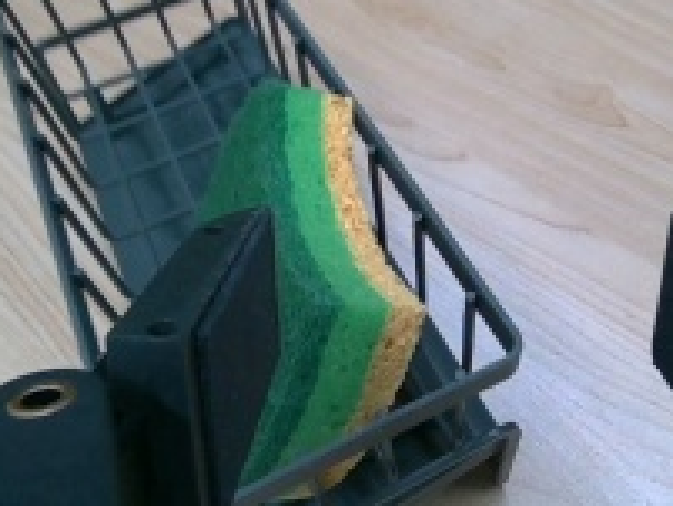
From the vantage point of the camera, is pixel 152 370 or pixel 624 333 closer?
pixel 152 370

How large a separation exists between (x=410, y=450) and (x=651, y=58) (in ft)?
0.785

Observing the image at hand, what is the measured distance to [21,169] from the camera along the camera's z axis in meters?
0.358

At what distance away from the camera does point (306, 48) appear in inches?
9.15

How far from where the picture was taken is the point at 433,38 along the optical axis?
373mm

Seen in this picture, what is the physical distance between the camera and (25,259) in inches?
12.86

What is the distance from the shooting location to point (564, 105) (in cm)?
33.6

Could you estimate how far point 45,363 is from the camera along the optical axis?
0.296m

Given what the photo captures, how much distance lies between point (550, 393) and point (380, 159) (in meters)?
0.115

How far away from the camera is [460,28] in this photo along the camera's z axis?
14.77 inches

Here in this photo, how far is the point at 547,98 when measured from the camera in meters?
0.340

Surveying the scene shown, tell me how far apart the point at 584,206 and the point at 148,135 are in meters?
0.190

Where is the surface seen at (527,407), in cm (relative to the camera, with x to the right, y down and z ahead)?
(6.9, 5.5, 25.7)

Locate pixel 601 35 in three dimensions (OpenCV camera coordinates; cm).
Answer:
(13.6, -11.2, 36.0)

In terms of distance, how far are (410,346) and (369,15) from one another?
10.99 inches

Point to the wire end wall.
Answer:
(467, 333)

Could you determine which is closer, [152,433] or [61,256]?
[152,433]

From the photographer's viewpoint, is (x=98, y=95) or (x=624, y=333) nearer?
(x=624, y=333)

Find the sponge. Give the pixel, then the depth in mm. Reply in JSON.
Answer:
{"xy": [309, 246], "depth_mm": 157}
